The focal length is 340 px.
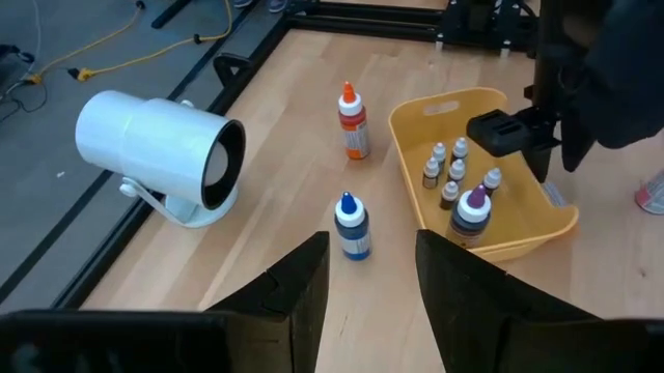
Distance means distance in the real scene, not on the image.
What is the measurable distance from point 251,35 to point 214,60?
76.58 inches

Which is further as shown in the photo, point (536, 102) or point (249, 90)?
point (249, 90)

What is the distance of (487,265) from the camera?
0.08 meters

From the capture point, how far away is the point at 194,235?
0.44m

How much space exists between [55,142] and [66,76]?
0.70 metres

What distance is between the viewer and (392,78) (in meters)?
0.56

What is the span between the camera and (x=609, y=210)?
1.259ft

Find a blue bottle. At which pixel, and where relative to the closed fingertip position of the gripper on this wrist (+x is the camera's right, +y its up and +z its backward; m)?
[353,225], offset (0.007, -0.015, -0.216)

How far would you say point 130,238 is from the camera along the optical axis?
452 mm

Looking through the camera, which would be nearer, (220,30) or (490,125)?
(490,125)

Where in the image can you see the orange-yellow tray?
[488,224]

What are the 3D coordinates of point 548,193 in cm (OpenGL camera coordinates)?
(24.3, -0.4, -38.1)

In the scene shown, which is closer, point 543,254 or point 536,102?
point 536,102

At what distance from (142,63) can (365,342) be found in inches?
103.91

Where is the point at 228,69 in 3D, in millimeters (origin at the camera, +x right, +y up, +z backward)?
(-197, 222, -618)

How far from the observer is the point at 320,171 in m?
0.48

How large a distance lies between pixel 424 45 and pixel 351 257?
1.402 feet

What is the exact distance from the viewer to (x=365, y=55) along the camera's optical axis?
61.0 centimetres

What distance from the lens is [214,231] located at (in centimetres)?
44.4
